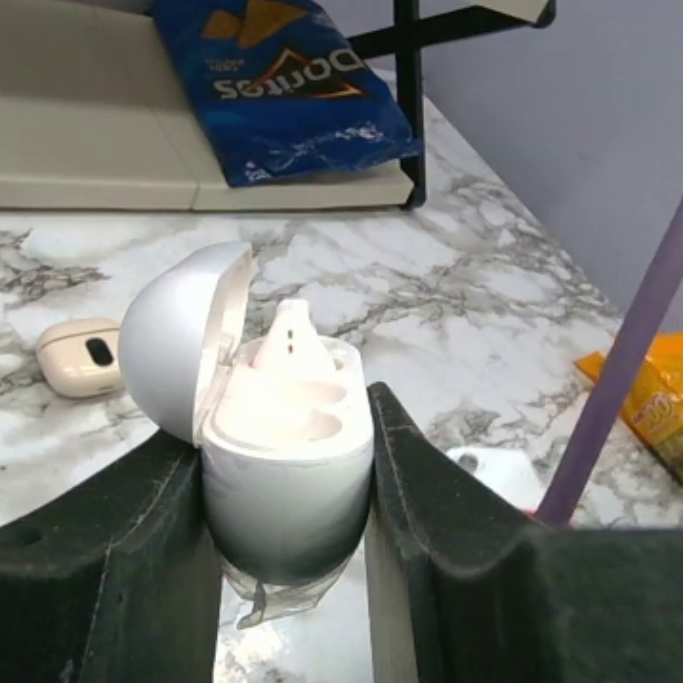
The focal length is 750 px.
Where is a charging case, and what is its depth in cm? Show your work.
Location: (283, 439)
Edges: (181, 263), (348, 556)
Span in pixels = sqrt((348 - 181)**2 + (556 - 263)**2) = 337 px
Real span ~ 4.8 cm
Distance = focal length * real span / span in pixels = 750 * 4.8 / 337 = 10.7 cm
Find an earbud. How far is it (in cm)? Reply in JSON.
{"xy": [292, 351], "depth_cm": 12.5}
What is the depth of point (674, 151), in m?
0.795
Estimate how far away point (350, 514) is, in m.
0.103
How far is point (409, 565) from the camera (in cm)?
6.6
